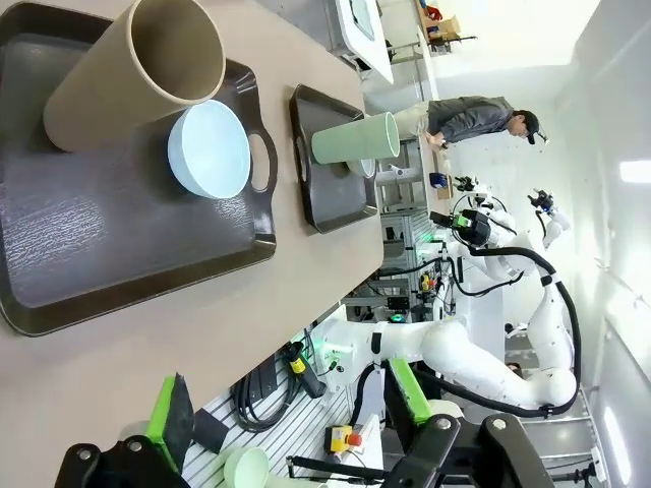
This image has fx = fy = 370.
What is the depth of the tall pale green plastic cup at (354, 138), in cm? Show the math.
Physical size ≈ 7.2 cm
Opposite edges: (353, 122), (357, 160)
Size in the image = √((357 − 353)² + (160 − 122)²) = 38 px
Distance from the camera = focal length × physical size / size in the image = 370 × 7.2 / 38 = 70.1 cm
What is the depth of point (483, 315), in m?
2.22
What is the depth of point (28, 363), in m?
0.23
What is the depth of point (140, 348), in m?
0.35
